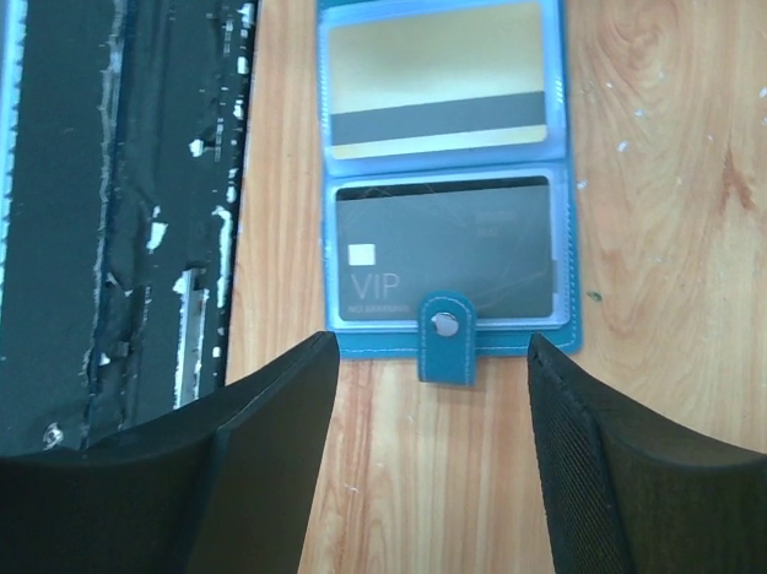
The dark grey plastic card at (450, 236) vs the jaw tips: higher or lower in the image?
higher

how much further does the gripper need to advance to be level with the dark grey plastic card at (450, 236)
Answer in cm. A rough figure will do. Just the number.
6

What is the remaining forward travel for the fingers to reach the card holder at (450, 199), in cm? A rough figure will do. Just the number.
7

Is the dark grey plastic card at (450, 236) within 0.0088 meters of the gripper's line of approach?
no

